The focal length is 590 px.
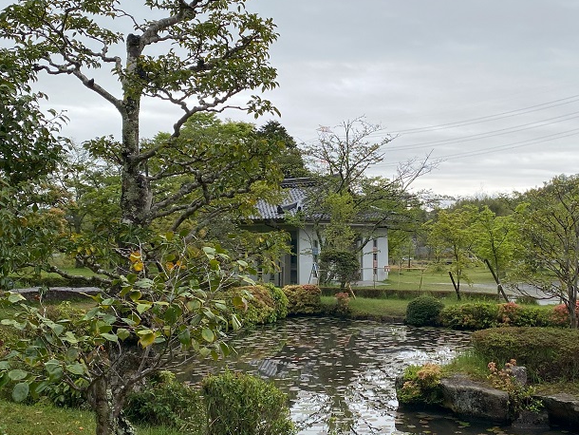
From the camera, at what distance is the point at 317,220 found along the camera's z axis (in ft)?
80.1

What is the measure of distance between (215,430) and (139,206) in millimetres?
2497

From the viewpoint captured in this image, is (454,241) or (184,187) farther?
(454,241)

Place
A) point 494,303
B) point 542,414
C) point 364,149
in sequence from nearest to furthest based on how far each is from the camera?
1. point 542,414
2. point 494,303
3. point 364,149

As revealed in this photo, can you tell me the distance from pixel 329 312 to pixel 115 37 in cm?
1461

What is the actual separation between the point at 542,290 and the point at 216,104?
335 inches

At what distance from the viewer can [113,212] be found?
265 inches

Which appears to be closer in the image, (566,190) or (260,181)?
(260,181)

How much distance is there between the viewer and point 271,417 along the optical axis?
20.4ft

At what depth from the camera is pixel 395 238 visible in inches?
1206

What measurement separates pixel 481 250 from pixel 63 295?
13.7m

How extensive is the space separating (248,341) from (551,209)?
8.29 m

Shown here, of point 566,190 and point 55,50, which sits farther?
point 566,190

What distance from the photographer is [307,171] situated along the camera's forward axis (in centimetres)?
2979

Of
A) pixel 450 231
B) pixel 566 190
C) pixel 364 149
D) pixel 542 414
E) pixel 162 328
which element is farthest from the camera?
pixel 364 149

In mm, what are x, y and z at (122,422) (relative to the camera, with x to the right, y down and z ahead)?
(-974, 1212, 3624)

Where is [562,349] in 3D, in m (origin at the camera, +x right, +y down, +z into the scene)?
(4.18, 2.02, 8.64)

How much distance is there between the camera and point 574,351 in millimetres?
8511

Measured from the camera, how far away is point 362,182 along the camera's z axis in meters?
26.3

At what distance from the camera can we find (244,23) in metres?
6.63

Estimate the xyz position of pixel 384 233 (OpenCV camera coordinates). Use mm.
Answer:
(4629, 759, 28202)

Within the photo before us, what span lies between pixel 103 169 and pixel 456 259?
48.8ft

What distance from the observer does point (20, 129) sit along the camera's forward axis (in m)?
4.78
